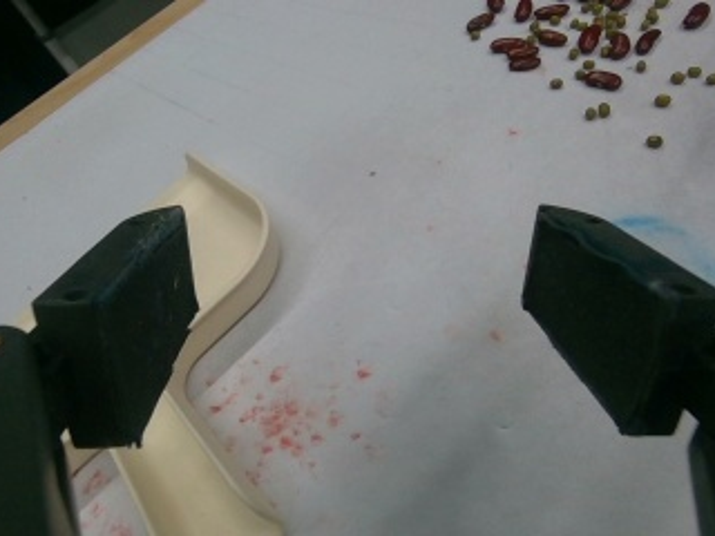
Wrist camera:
Input: Figure out whether pixel (340,387) or the dustpan seen at (231,244) is nearer the camera.
Output: Pixel (340,387)
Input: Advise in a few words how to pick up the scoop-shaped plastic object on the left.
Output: Grip its narrow handle, keep it level
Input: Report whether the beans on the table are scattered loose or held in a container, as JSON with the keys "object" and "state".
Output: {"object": "beans", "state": "scattered loose"}
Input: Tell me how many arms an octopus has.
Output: An octopus has eight arms.
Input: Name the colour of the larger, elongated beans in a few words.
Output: Dark reddish brown
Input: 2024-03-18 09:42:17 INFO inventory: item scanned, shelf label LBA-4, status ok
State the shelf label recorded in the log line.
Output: The shelf label recorded is LBA-4.
